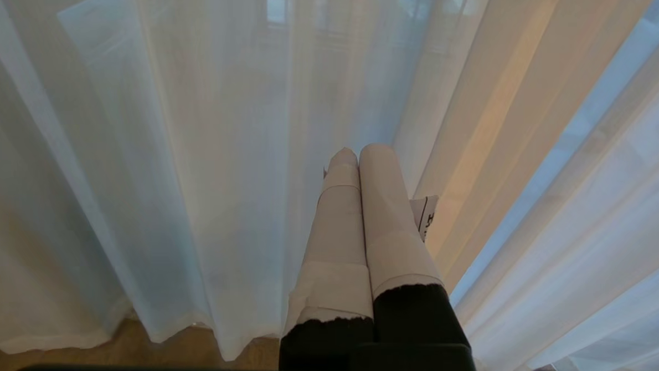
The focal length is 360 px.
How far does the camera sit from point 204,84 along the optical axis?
46.2cm

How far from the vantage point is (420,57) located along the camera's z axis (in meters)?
0.425

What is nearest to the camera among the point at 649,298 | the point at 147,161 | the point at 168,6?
the point at 168,6

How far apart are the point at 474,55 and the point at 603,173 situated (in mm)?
367

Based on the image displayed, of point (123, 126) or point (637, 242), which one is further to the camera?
point (637, 242)

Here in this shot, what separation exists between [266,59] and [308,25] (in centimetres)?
6.9

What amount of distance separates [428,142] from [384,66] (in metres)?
0.124

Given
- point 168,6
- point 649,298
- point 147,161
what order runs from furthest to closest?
point 649,298
point 147,161
point 168,6

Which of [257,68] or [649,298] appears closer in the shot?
[257,68]

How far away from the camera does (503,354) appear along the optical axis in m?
0.996

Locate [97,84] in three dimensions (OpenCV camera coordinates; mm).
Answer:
(-304, -133, 463)

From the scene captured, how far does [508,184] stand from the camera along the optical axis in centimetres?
54.5

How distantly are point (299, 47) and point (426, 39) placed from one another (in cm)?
14.7

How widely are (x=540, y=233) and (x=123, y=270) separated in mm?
822

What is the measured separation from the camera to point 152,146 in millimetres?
532

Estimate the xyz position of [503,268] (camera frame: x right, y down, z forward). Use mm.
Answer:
(364, 172, 745)

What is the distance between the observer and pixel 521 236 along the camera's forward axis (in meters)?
0.687

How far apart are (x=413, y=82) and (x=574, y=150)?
31.4 centimetres

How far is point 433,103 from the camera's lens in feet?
1.493

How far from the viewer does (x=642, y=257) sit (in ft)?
2.439

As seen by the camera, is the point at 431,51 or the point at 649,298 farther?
the point at 649,298

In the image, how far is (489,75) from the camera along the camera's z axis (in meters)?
0.423

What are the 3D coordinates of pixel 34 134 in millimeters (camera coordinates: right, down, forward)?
(-420, -73, 504)
